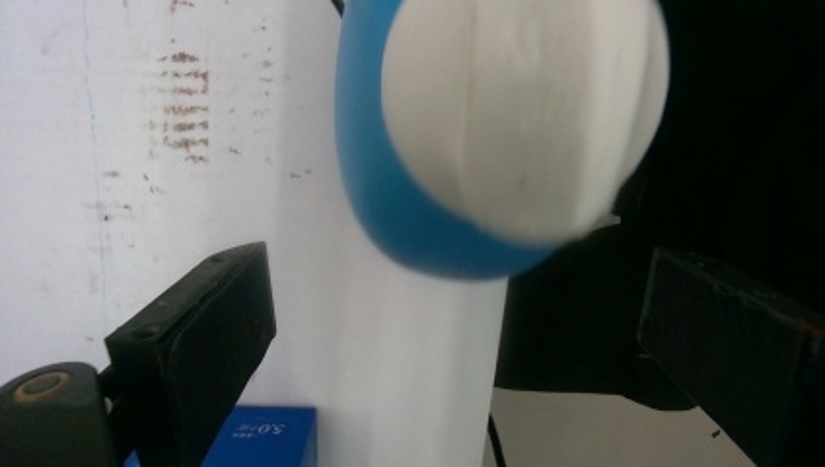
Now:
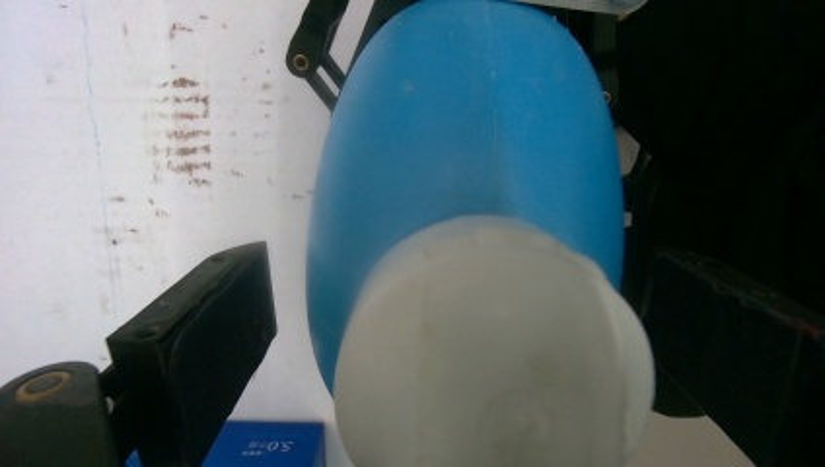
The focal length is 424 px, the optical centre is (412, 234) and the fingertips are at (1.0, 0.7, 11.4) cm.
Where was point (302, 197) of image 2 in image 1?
[300, 176]
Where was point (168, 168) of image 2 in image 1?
[164, 143]
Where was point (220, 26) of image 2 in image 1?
[223, 2]
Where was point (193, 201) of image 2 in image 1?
[189, 178]
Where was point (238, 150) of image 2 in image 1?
[236, 127]
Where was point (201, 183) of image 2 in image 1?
[197, 160]
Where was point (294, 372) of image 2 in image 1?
[288, 356]
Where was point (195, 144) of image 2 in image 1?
[193, 120]
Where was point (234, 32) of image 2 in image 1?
[236, 8]
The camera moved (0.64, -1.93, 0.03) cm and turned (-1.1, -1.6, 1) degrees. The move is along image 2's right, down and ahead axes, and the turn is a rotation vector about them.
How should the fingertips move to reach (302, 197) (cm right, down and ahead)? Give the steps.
Same point in image 1: (300, 176)
Lens distortion: small
Corrected for the turn = (300, 176) rotated by (1.1, 1.6, -1) degrees = (311, 170)
Disparity in y = 170 - 197 = -27 px
Pixels from centre = 170 - 234 = -64 px
Depth = (focal length * move down - pixels from centre * move ahead) / disparity = (424 * (-1.93) - (-64) * 0.03) / (-27) = (-818.32 - (-1.92)) / (-27) = -816.4 / (-27) = 30.2 cm
Right of the camera = (x - centre x) * depth / focal length = (302 - 412) * 30.2 / 424 = -7.8 cm
Down from the camera = (y - centre y) * depth / focal length = (197 - 234) * 30.2 / 424 = -2.6 cm
Offset = (right, down, depth) - fingertips = (-7.8, -2.6, 30.2) - (1.0, 0.7, 11.4) = (-8.8, -3.3, 18.8) cm
Between the fingers? no
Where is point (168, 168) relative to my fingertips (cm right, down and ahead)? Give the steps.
Same point in image 1: (164, 143)
Lens distortion: small
Corrected for the turn = (164, 143) rotated by (1.1, 1.6, -1) degrees = (177, 140)
Disparity in y = 140 - 168 = -28 px
Pixels from centre = 140 - 234 = -94 px
Depth = (focal length * move down - pixels from centre * move ahead) / disparity = (424 * (-1.93) - (-94) * 0.03) / (-28) = (-818.32 - (-2.82)) / (-28) = -815.5 / (-28) = 29.1 cm
Right of the camera ≈ -16.9 cm
Down from the camera ≈ -4.6 cm
Offset = (right, down, depth) - fingertips = (-16.9, -4.6, 29.1) - (1.0, 0.7, 11.4) = (-17.9, -5.3, 17.7) cm
Between the fingers? no
